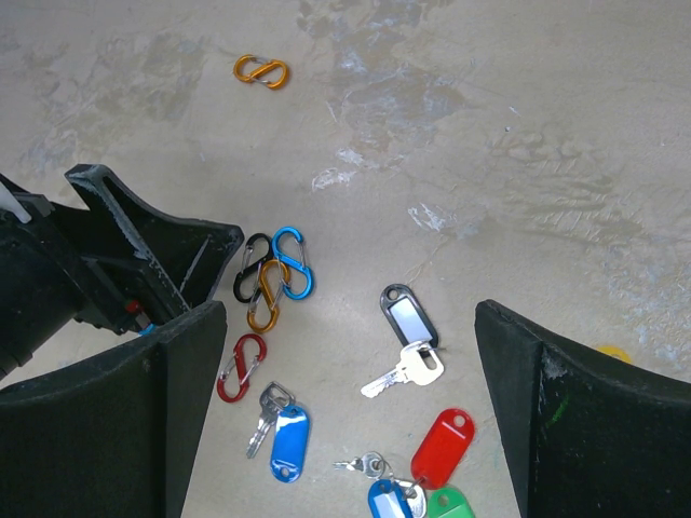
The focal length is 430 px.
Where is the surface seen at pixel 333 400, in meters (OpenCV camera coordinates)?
(-0.012, 0.086, 0.269)

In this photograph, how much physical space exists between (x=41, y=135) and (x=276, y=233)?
0.306 metres

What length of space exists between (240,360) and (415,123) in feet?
0.657

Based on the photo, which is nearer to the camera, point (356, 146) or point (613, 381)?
point (613, 381)

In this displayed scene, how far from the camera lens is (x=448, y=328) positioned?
0.823 feet

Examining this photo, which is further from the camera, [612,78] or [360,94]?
[360,94]

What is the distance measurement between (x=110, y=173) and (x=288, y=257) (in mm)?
129

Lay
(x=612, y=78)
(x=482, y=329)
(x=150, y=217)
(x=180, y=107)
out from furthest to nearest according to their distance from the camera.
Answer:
(x=180, y=107), (x=612, y=78), (x=150, y=217), (x=482, y=329)

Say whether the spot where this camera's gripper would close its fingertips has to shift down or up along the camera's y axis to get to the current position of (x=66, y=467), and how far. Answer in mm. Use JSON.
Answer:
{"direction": "down", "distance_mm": 17}

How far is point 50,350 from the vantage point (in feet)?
1.201

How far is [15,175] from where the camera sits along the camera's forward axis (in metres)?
0.425

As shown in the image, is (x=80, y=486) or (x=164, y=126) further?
(x=164, y=126)

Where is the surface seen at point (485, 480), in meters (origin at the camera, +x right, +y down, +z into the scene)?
(0.073, 0.119, 0.231)

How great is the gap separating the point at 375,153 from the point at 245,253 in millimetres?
117

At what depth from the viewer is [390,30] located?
0.982ft

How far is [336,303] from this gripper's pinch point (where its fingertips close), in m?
0.130

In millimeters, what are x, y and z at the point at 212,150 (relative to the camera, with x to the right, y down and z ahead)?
(-112, -91, 338)

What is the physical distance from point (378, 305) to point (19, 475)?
218 millimetres

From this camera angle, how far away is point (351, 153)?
0.964ft

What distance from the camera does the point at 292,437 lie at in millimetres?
270

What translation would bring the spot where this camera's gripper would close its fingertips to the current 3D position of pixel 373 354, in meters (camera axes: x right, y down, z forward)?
(0.014, 0.040, 0.115)

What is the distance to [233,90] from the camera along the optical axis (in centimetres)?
34.1

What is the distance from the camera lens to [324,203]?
0.295m

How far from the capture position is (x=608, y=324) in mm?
222

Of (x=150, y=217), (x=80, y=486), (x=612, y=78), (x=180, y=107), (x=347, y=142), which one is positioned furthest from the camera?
(x=180, y=107)

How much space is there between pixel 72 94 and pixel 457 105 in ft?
1.242

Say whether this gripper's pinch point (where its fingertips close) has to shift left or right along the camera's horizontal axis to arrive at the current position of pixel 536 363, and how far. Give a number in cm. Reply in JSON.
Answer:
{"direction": "right", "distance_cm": 4.5}
